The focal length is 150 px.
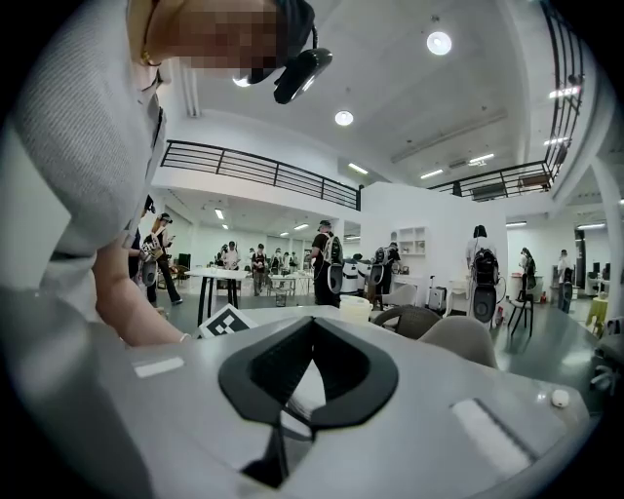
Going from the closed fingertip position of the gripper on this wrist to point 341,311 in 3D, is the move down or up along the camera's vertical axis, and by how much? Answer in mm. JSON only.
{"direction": "down", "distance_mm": 140}

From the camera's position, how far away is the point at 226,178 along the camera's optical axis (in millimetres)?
3130

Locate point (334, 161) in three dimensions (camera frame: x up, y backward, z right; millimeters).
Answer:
(3067, -4942, 705)

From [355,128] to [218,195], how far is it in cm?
534.0

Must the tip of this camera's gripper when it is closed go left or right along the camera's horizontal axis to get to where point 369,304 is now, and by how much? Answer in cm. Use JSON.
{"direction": "right", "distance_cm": 15.8}

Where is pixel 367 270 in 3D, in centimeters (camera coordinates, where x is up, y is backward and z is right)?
(-70.3, -390.0, 141.9)

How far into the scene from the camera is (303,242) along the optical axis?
803.9cm

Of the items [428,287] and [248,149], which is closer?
[428,287]

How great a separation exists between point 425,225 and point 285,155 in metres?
4.335

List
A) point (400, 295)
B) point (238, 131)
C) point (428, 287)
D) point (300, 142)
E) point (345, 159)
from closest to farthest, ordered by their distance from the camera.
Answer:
point (400, 295) < point (428, 287) < point (238, 131) < point (300, 142) < point (345, 159)

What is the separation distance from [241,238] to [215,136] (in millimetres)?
4773

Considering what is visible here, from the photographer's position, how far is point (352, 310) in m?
0.384

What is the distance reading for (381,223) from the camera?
13.315ft

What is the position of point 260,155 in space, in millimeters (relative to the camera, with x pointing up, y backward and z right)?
(2557, -3681, -1562)

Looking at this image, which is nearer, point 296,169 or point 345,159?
point 296,169

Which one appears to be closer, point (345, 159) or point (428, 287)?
point (428, 287)

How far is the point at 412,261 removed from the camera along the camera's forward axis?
10.245 feet

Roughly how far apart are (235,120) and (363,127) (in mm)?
4479

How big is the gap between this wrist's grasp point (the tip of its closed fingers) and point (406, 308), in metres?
1.317

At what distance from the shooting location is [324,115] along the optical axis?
4.148 m

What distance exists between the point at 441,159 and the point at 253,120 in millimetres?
7951

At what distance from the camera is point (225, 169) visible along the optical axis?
313.1cm

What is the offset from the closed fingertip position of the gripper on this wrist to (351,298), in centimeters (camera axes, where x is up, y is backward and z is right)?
(-10.7, -31.1, 11.4)

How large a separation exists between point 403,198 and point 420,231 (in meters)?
1.082

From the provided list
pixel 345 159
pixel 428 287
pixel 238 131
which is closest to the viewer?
pixel 428 287

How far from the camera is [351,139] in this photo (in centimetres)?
523.8

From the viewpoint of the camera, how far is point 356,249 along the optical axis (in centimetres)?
782.1
